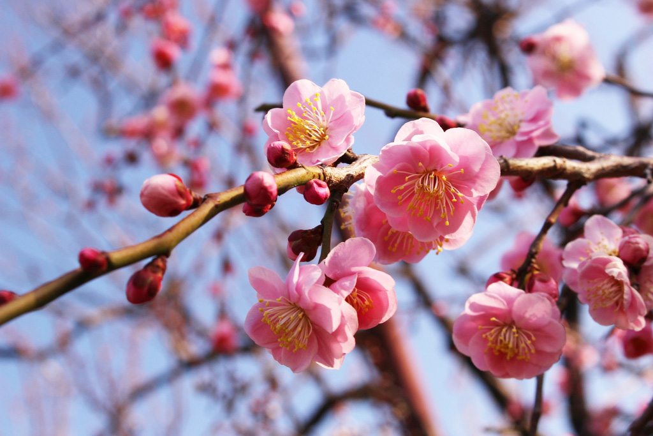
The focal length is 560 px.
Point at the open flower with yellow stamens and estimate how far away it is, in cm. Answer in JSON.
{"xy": [434, 180], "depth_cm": 12.9}
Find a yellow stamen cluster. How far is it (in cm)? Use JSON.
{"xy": [429, 193], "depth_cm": 12.6}
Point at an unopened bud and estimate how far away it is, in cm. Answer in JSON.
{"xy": [166, 195], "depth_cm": 10.1}
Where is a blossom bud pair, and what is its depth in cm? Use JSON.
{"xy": [146, 281], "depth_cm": 9.6}
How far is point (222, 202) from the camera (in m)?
0.099
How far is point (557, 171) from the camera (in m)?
0.134
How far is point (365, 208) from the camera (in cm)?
13.1
